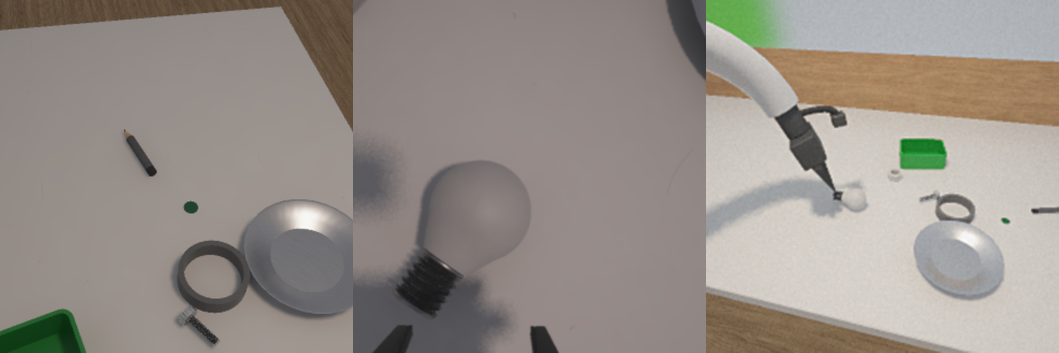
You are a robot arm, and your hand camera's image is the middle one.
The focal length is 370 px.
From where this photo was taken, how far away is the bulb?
166 millimetres
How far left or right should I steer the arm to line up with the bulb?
left by 5 millimetres
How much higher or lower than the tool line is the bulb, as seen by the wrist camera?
up by 26 millimetres
